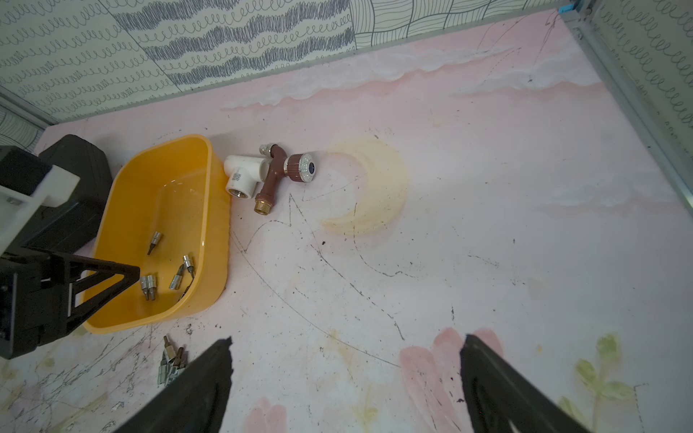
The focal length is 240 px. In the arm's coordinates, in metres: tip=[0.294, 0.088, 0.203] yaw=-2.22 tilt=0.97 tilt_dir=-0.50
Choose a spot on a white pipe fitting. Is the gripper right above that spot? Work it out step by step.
White pipe fitting: at (244, 169)
Where the gripper would land: (379, 350)
Error right in the picture ≈ -0.181 m
Error up in the picture ≈ 0.217 m
Picture right, in the arm's axes = (cos(yaw), sin(yaw)) = (cos(-2.22), sin(-2.22)) = (-0.605, -0.797)
Picture up, in the arm's axes = (-sin(yaw), cos(yaw)) = (0.797, -0.605)
Move = error right × picture right + error up × picture up = -0.181 × (-0.605, -0.797) + 0.217 × (0.797, -0.605) = (0.282, 0.013) m
Target = tip + move = (0.294, 0.088) + (0.282, 0.013) = (0.576, 0.101) m
Distance to move = √(0.282² + 0.013²) = 0.282 m
Lined up (within 0.02 m)? 0.282 ≥ 0.02, so no
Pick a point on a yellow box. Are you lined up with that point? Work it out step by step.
Yellow box: at (169, 196)
Where the gripper would land: (379, 350)
Error right in the picture ≈ -0.338 m
Error up in the picture ≈ 0.210 m
Picture right, in the arm's axes = (cos(yaw), sin(yaw)) = (cos(-2.22), sin(-2.22)) = (-0.605, -0.797)
Picture up, in the arm's axes = (-sin(yaw), cos(yaw)) = (0.797, -0.605)
Move = error right × picture right + error up × picture up = -0.338 × (-0.605, -0.797) + 0.210 × (0.797, -0.605) = (0.372, 0.142) m
Target = tip + move = (0.294, 0.088) + (0.372, 0.142) = (0.666, 0.230) m
Distance to move = √(0.372² + 0.142²) = 0.398 m
Lined up (within 0.02 m)? 0.398 ≥ 0.02, so no
